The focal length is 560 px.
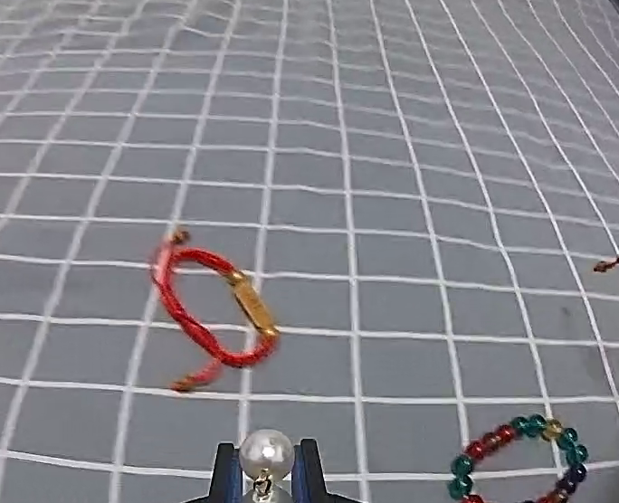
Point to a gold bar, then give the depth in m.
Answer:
[252,304], 0.265 m

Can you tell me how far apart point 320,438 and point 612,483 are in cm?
15.0

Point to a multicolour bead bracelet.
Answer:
(519, 484)

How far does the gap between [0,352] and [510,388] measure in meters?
0.248

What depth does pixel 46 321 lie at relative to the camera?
0.803 ft

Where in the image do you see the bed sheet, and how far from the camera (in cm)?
[178,54], 45.4 cm

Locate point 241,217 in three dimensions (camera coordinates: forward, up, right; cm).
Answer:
(31.7, 2.0, -3.9)

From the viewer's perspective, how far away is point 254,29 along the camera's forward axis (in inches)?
20.03

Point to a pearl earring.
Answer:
(266, 493)

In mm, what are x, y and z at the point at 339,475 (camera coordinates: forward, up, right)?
(214, -91, 13)

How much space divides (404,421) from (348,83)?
31.2cm

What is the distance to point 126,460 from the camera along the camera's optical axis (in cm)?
20.2

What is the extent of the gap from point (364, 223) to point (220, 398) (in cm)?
14.6

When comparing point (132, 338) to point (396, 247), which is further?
point (396, 247)

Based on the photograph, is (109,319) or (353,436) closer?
(353,436)

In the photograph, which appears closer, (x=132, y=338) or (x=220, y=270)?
(x=132, y=338)

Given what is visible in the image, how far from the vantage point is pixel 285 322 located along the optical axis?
26.6cm

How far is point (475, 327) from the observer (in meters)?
0.284

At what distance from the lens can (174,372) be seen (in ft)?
0.773

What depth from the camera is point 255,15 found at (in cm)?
53.1

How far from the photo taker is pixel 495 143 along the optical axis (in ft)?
1.425
